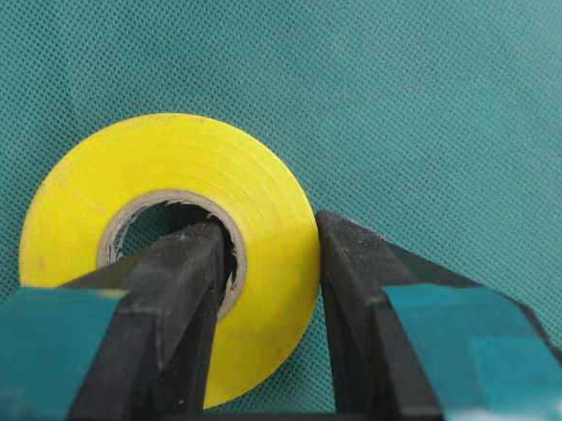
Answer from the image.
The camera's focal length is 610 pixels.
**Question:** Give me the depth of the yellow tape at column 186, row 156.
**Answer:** 0.131 metres

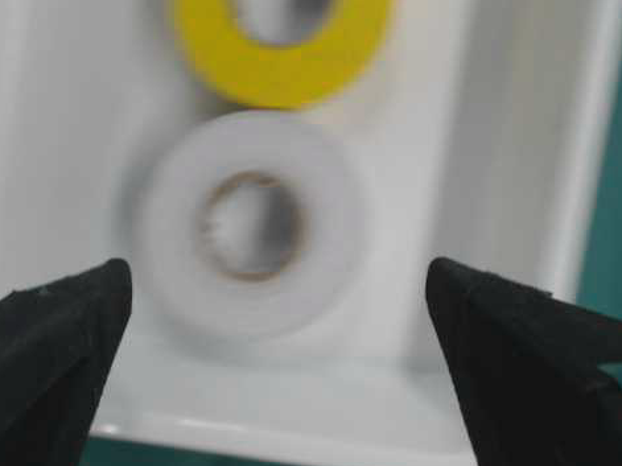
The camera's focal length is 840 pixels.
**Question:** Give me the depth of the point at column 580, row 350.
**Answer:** 0.108 metres

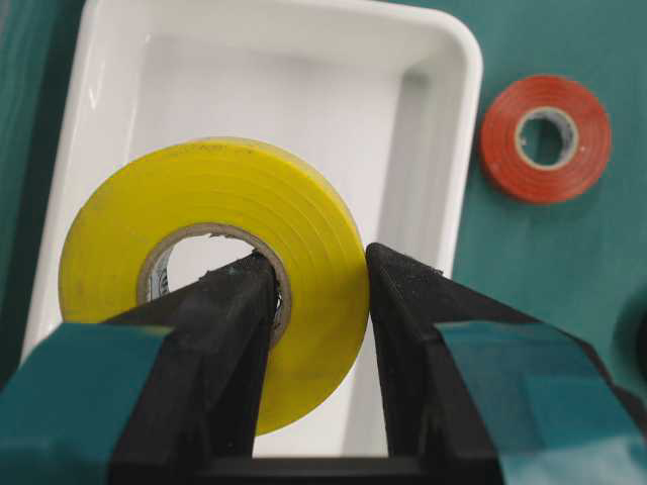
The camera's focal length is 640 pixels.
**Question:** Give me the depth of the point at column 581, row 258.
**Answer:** 0.390 metres

